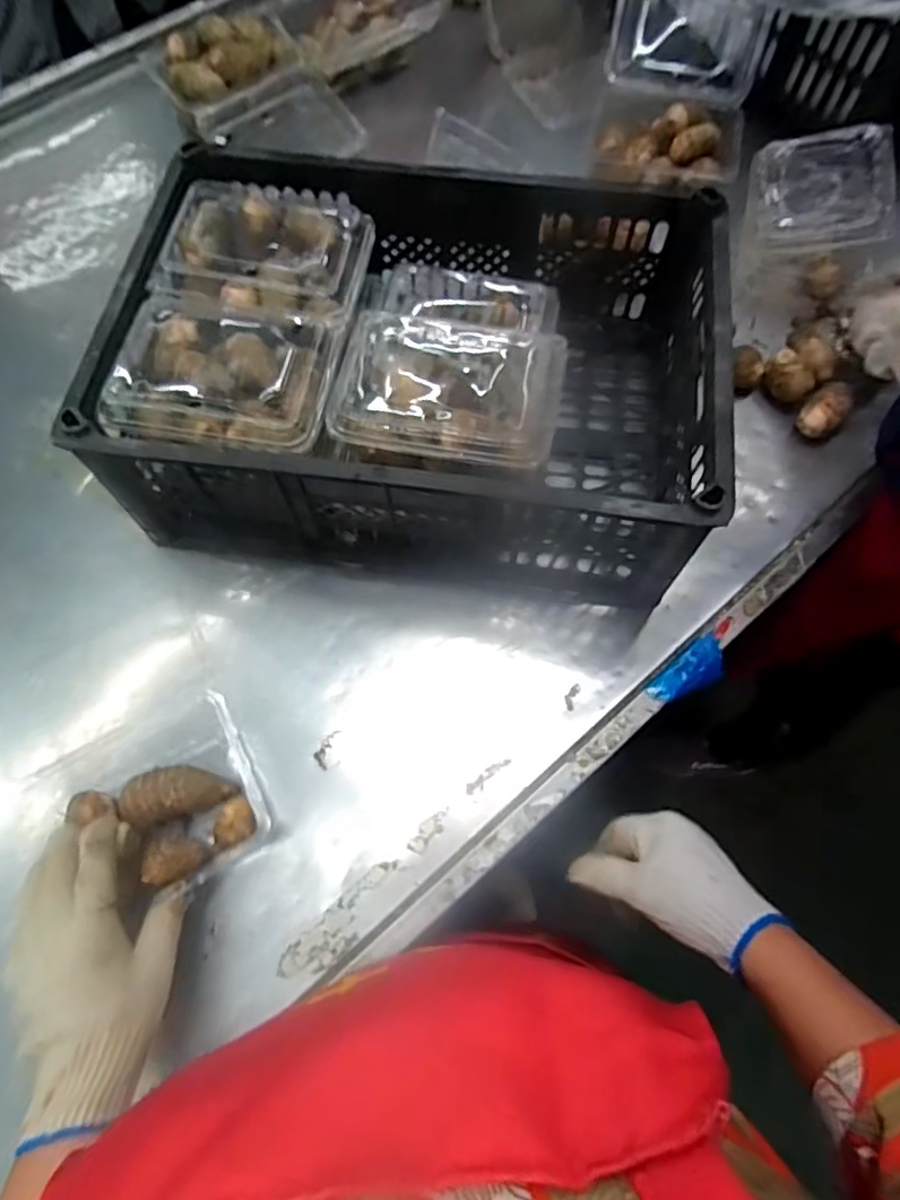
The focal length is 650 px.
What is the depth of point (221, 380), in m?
0.501
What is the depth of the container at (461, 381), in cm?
52.2
